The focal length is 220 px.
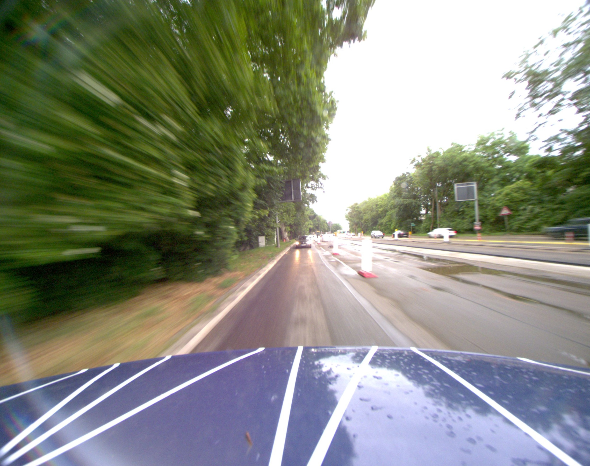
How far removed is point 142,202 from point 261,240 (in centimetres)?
2306

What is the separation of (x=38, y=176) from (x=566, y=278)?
39.9 feet

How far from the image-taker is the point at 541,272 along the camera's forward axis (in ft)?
24.1

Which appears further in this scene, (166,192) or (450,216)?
(450,216)

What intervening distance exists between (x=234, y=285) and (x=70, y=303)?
3580mm

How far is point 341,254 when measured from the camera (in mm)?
17083

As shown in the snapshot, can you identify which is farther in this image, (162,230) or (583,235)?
(583,235)

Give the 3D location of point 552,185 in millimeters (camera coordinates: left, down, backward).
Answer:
(-26303, -4854, -21775)

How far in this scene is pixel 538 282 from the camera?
610cm

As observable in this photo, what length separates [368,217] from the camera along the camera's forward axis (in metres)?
77.2

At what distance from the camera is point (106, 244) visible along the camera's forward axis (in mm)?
2925

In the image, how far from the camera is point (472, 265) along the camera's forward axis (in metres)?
9.25

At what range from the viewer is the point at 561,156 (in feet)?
65.5

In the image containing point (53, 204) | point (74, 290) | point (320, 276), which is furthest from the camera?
point (320, 276)

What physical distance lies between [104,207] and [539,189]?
125 ft

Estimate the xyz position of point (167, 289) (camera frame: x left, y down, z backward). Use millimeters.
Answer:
(3905, 1732, -6841)

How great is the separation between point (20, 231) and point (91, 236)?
2.06ft

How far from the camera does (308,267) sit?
36.1 feet

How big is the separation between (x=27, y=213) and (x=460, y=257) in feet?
50.0

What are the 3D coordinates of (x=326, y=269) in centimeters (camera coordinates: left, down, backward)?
(-146, 171, -1009)

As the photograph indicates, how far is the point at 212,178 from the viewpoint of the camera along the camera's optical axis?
5118 millimetres

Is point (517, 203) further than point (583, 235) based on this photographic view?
Yes

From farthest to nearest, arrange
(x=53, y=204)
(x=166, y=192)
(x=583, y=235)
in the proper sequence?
(x=583, y=235) → (x=166, y=192) → (x=53, y=204)
